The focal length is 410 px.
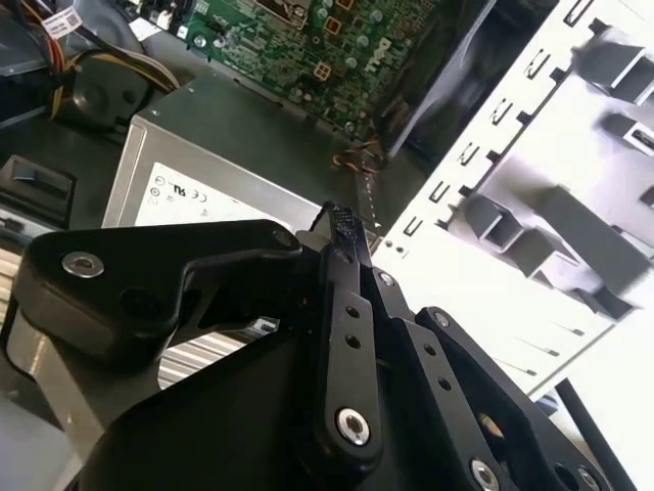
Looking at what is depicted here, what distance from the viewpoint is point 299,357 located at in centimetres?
8.2

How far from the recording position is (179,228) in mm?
92

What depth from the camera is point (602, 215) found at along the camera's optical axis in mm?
386

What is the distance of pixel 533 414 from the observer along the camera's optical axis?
88mm

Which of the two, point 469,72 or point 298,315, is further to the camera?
point 469,72

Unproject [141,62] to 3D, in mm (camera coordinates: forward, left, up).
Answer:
(315, 145, 143)

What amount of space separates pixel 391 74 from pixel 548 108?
0.138 m

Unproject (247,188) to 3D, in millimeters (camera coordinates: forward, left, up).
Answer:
(215, 41, 30)

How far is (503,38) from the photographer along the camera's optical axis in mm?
178

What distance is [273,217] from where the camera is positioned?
0.223 meters

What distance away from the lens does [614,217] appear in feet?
1.270

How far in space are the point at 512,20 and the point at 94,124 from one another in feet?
1.093

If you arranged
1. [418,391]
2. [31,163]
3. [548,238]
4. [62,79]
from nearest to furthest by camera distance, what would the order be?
1. [418,391]
2. [31,163]
3. [62,79]
4. [548,238]

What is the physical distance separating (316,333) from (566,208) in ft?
1.146

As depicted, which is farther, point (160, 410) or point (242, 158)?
point (242, 158)

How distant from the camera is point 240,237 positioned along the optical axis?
0.100 m

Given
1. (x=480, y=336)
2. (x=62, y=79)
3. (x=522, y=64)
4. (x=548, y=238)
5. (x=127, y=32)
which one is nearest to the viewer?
(x=522, y=64)

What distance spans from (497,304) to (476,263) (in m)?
0.066

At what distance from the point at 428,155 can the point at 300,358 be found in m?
0.148

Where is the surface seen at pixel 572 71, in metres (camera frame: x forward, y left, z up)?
(0.323, -0.199, 0.140)

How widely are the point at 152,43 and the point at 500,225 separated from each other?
33.4 centimetres

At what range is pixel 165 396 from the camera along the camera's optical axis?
0.062 metres

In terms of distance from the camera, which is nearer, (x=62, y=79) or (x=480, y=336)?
(x=62, y=79)
